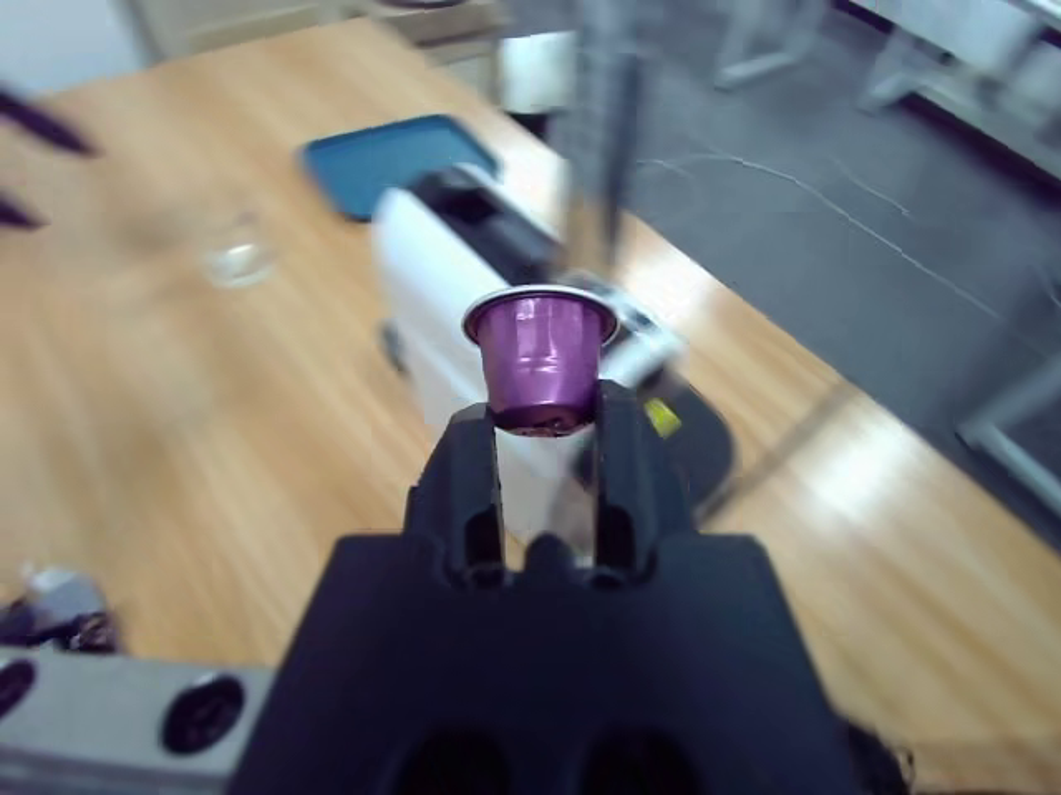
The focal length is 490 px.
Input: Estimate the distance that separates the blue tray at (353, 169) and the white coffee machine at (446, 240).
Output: Roughly 45.0 cm
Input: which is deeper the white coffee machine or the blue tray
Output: The blue tray
